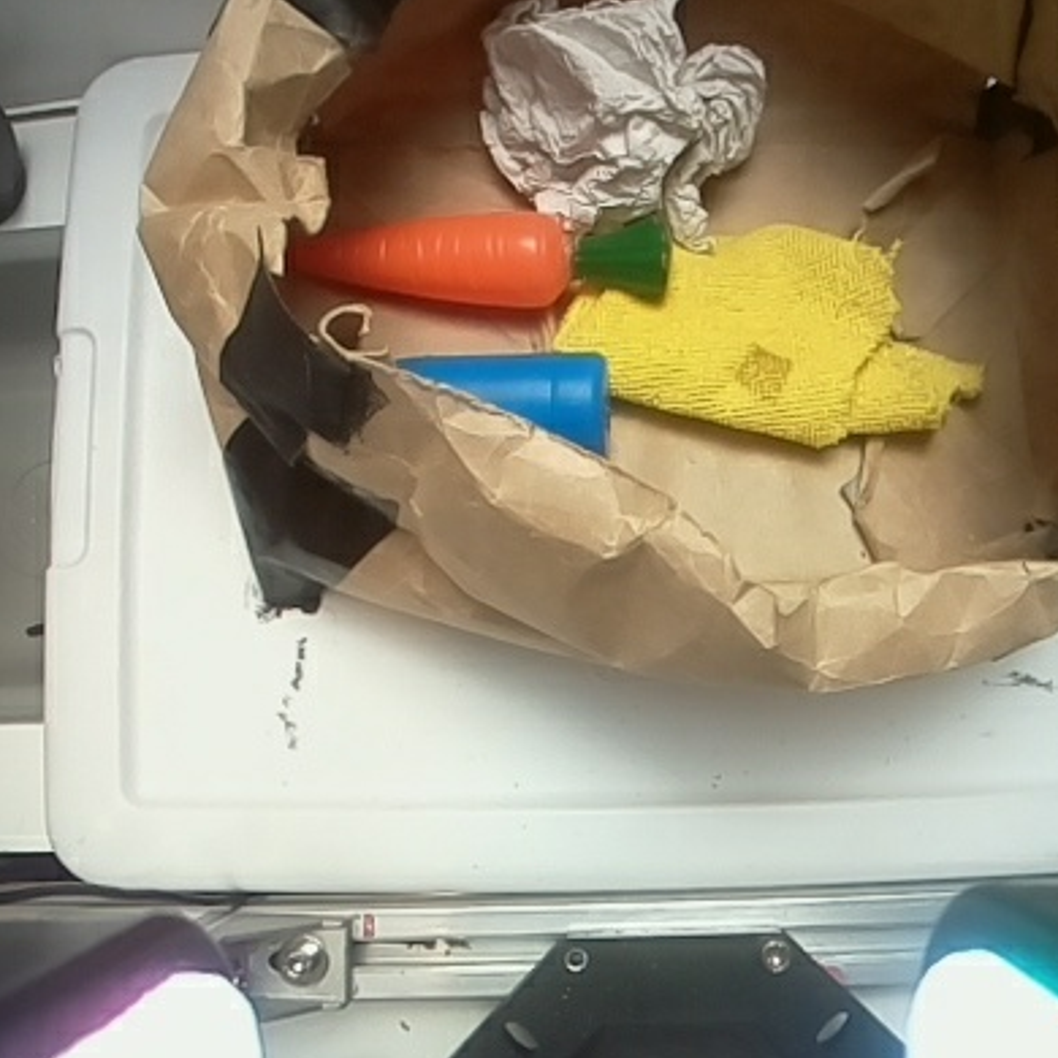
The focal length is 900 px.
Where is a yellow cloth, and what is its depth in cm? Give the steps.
Location: (779, 340)
Opposite edges: (607, 291), (979, 378)
Size in the image = sqrt((979 - 607)**2 + (378 - 291)**2) = 382 px
Physical size ~ 12.4 cm
Depth = focal length * physical size / size in the image = 900 * 12.4 / 382 = 29.2 cm
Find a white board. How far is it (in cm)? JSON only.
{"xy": [655, 733], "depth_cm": 28.1}
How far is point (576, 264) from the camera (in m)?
0.287
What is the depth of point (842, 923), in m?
0.279
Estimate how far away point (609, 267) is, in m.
0.284
